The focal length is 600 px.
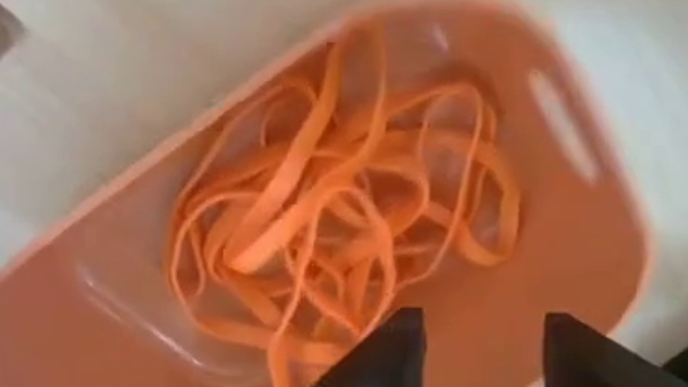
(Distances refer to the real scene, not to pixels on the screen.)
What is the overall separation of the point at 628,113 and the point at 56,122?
0.546 feet

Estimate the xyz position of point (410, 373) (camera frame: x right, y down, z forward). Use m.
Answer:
(0.009, 0.024, 0.077)

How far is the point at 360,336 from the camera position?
0.565 ft

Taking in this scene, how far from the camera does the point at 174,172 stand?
0.173 meters

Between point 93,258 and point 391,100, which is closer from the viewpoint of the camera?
point 391,100

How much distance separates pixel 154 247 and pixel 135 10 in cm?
6.6

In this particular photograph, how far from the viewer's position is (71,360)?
0.553 ft

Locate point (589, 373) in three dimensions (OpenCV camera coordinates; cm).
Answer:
(3.4, 2.5, 7.7)

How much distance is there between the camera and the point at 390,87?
0.163 m

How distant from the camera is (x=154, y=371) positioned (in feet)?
0.621

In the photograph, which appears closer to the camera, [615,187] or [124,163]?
[615,187]

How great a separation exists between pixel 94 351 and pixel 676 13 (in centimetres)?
19.7

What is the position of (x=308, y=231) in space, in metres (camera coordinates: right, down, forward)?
(-0.009, 0.010, 0.161)

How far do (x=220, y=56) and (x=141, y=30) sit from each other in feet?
0.064

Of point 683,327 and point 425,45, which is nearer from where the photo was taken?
point 425,45

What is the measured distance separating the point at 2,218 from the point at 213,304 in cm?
6.1

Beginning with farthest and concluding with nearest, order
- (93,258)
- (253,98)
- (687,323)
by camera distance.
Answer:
(687,323) > (93,258) > (253,98)

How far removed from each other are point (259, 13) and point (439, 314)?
100 mm

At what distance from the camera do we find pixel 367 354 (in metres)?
0.082

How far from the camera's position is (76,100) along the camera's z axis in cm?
16.7

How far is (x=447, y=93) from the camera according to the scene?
16.3cm

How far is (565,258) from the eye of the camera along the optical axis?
0.159m

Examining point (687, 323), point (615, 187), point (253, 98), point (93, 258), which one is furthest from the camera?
point (687, 323)
